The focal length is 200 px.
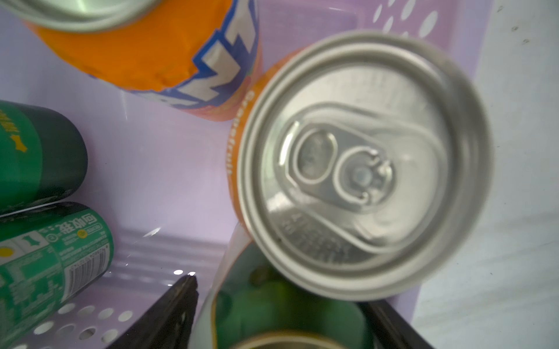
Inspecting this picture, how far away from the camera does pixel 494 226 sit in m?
0.166

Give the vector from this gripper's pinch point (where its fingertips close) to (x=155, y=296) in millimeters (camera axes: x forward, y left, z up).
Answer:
(73, 101, -47)

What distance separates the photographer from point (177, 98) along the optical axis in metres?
0.067

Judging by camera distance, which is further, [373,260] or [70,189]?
[70,189]

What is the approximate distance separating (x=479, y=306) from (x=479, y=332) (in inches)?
0.99

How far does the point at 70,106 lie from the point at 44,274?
11.0 centimetres

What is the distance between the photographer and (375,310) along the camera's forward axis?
0.074 metres

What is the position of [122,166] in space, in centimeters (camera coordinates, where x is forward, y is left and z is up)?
(15.3, 11.8, 0.6)

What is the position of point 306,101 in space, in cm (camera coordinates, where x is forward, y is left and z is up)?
(4.1, -0.7, 1.4)

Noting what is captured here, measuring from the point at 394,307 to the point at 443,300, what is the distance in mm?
146

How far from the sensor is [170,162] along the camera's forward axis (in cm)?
15.3

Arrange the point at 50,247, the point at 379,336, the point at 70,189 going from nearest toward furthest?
the point at 379,336 → the point at 50,247 → the point at 70,189

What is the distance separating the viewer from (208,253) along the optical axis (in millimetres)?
164

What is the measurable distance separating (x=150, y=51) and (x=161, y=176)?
0.414 feet

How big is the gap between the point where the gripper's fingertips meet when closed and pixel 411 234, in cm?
7.1

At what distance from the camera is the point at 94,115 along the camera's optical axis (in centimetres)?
14.8

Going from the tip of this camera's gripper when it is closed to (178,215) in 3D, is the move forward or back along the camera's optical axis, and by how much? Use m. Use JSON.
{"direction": "forward", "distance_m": 0.064}

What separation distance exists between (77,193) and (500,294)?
1.215 ft

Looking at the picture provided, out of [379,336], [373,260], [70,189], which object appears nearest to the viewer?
[373,260]

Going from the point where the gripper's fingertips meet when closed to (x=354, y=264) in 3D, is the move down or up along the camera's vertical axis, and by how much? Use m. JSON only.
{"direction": "up", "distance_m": 0.031}

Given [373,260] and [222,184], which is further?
[222,184]

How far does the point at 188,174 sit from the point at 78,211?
81mm

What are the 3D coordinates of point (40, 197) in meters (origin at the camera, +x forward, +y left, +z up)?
(0.124, 0.148, -0.014)

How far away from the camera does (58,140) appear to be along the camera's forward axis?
0.127m

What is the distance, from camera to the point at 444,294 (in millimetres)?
174

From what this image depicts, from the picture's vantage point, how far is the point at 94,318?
0.474ft

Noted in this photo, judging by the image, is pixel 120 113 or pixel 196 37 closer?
pixel 196 37
